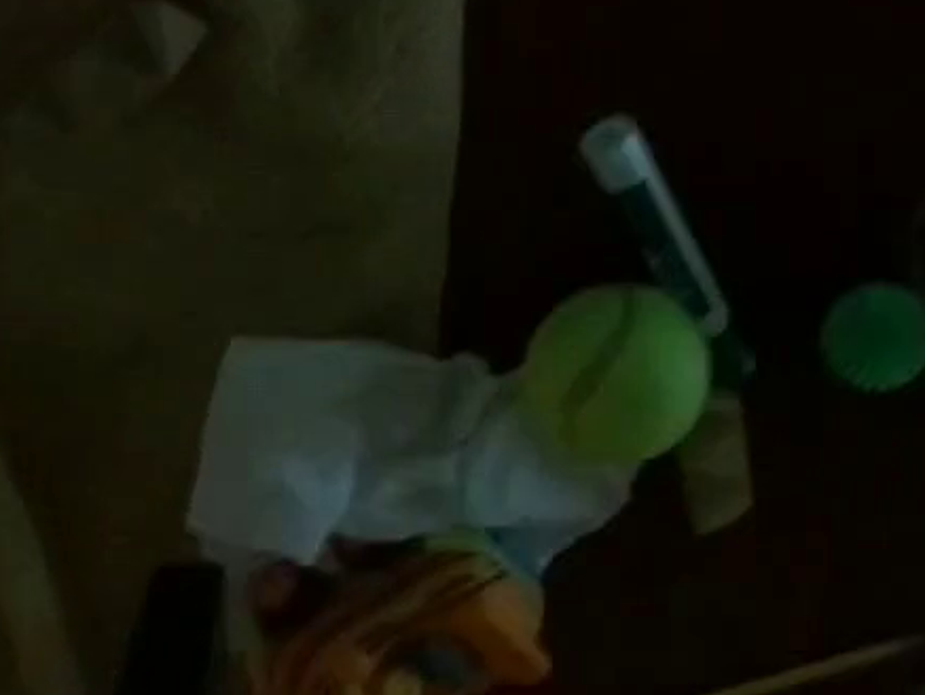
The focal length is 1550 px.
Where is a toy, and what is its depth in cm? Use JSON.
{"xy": [396, 657], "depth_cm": 59.3}
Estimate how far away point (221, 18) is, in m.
0.466
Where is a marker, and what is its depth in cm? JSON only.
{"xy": [659, 221], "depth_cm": 51.6}
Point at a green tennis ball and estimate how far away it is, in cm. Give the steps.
Pixel: (617, 373)
Opposite edges: (534, 429), (699, 322)
Size in pixels = sqrt((699 - 534)**2 + (429 - 322)**2) = 197 px
Actual size ~ 6.7 cm
Depth = focal length * actual size / size in pixels = 1550 * 6.7 / 197 = 52.7 cm
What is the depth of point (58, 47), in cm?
46.7
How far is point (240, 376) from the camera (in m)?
0.526
